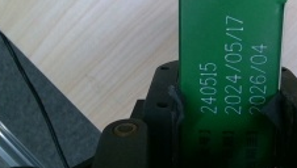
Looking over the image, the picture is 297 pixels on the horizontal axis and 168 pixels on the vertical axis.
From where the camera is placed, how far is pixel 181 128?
8.8cm

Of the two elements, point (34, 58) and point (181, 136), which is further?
point (34, 58)

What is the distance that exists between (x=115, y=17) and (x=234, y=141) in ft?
0.651

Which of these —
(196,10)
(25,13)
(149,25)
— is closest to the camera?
(196,10)

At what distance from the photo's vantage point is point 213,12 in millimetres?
78

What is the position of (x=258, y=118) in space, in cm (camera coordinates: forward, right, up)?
(8.3, 3.3, -1.1)

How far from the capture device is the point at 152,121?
80 millimetres

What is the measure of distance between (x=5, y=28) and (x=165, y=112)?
257 mm

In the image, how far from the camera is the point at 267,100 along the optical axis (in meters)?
0.081

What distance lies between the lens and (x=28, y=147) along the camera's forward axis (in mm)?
1112

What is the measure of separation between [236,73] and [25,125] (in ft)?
3.666

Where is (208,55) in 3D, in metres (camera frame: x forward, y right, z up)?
(0.081, 0.018, 0.008)

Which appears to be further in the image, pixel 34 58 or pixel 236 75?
pixel 34 58

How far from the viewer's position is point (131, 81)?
0.269 meters

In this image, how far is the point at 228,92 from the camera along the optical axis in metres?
0.083

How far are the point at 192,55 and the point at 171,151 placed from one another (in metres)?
0.028

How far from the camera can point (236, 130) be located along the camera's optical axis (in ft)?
0.278
